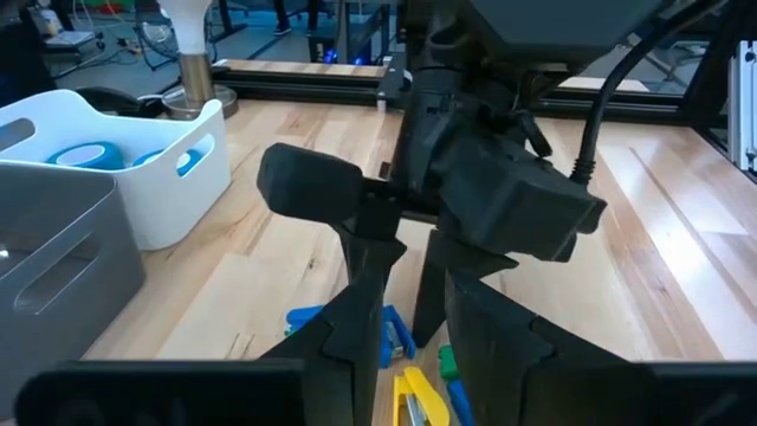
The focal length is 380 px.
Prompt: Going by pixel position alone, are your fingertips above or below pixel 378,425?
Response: In the picture, the fingertips are above pixel 378,425.

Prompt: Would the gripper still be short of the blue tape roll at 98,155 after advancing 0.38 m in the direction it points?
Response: no

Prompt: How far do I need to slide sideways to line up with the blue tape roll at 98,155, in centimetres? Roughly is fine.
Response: Close to 29 cm to the left.

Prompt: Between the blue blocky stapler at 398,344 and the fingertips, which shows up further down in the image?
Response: In the image, the blue blocky stapler at 398,344 appears further down.

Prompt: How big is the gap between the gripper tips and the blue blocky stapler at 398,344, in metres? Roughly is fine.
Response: I'd put it at 0.14 m.

